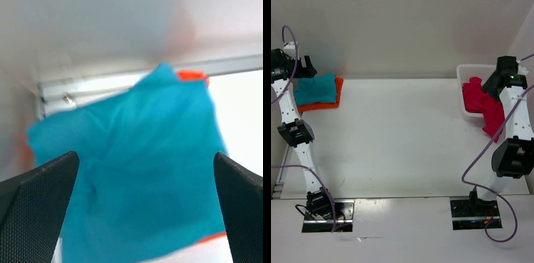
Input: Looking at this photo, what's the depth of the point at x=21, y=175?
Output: 4.3 inches.
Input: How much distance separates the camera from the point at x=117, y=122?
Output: 10.7 inches.
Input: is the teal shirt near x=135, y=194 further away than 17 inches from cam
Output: Nope.
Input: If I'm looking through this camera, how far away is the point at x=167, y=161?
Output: 10.5 inches.
